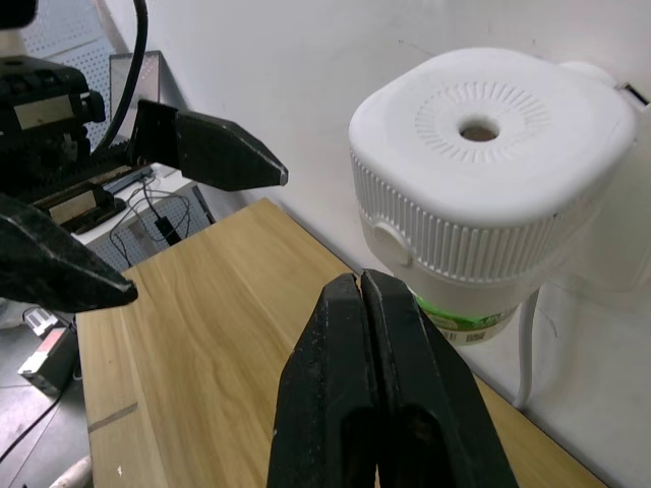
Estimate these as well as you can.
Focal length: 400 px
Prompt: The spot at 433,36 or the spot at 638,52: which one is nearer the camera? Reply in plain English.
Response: The spot at 638,52, it seems.

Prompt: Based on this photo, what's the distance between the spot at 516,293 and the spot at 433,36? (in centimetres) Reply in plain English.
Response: approx 14.0 cm

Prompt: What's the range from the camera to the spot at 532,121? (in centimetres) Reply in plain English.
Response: Maybe 9.4 cm.

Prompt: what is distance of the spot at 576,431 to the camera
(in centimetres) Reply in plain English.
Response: The camera is 25.0 cm from the spot at 576,431.

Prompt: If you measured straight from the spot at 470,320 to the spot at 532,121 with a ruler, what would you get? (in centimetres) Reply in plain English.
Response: About 5.9 cm apart.

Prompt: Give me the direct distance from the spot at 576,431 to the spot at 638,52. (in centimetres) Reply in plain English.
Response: Estimated: 23.8 cm.

